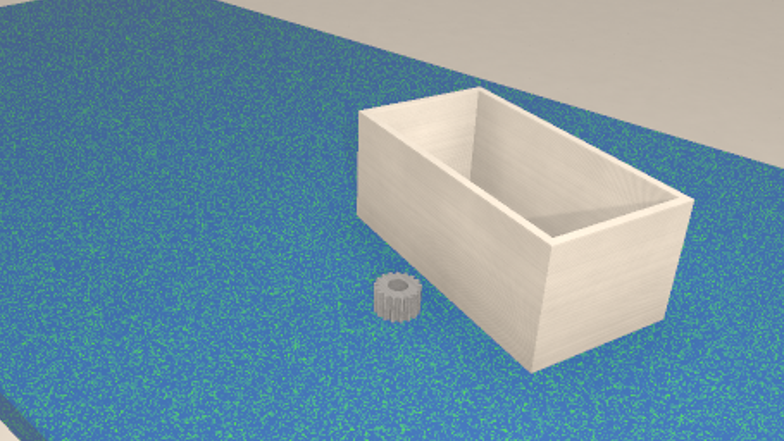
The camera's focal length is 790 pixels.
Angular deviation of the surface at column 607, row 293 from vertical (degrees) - 0 degrees
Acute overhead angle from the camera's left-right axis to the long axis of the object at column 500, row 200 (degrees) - 59 degrees
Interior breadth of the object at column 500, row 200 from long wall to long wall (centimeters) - 8.7 cm
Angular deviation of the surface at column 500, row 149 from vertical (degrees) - 0 degrees
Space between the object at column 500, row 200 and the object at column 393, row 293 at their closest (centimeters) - 1.8 cm
